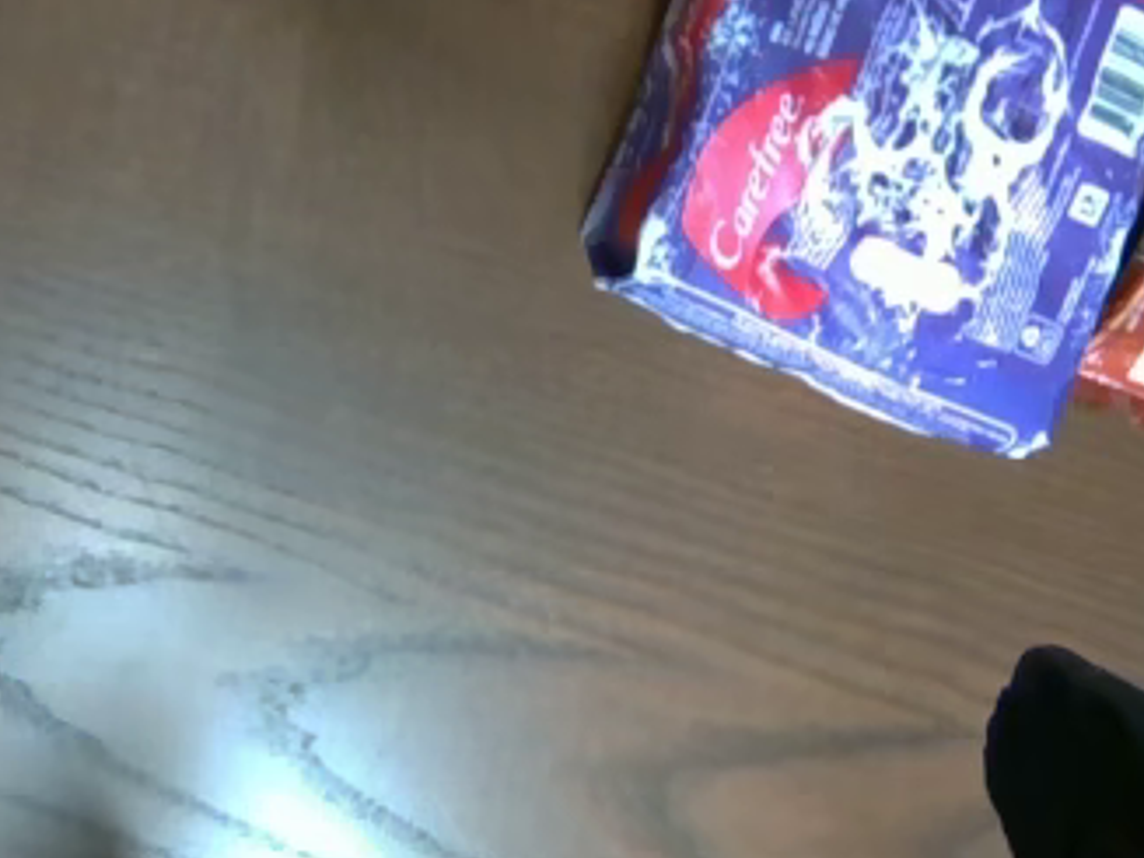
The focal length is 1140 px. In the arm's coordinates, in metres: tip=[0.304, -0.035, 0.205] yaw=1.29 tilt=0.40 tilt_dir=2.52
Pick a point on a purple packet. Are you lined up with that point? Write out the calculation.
Purple packet: pixel (869, 197)
Where the gripper would land: (332, 368)
Gap right in the image ≈ 0.118 m
Gap up in the image ≈ 0.046 m
Image right, in the arm's axes = (cos(yaw), sin(yaw)) = (cos(1.29), sin(1.29)) = (0.277, 0.961)
Image up, in the arm's axes = (-sin(yaw), cos(yaw)) = (-0.961, 0.277)
Move = gap right × image right + gap up × image up = 0.118 × (0.277, 0.961) + 0.046 × (-0.961, 0.277) = (-0.012, 0.126) m
Goal = tip + move = (0.304, -0.035) + (-0.012, 0.126) = (0.292, 0.091) m
Distance to move = √((-0.012)² + 0.126²) = 0.127 m
Lined up (within 0.02 m)? 0.127 ≥ 0.02, so no
